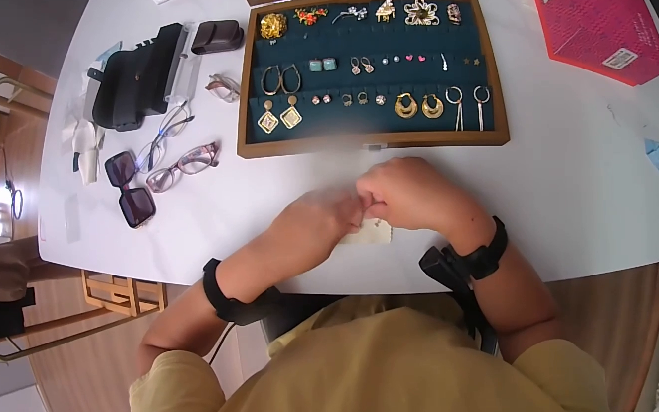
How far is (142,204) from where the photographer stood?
0.434 meters

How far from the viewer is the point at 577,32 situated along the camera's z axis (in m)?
0.256

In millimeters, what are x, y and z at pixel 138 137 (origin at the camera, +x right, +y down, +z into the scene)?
(-341, -120, 452)

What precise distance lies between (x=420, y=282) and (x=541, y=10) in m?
0.497

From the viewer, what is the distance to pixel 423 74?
0.358 m

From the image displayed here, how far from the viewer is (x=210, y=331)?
1.021ft

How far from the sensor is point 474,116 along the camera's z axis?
354 millimetres

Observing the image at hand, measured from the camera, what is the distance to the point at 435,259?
1.059ft

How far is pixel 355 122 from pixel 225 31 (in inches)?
9.97

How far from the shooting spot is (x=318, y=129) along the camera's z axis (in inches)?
15.17

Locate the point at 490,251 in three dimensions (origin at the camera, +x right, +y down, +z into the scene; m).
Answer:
(0.165, 0.047, 0.280)

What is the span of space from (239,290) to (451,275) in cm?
23.3

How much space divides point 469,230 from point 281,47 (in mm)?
346

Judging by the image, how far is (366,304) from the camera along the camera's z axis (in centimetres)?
44.6

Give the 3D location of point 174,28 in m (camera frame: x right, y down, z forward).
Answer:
(-0.282, -0.310, 0.419)

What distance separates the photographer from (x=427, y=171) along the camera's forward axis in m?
0.300

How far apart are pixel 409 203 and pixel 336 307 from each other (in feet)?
0.819
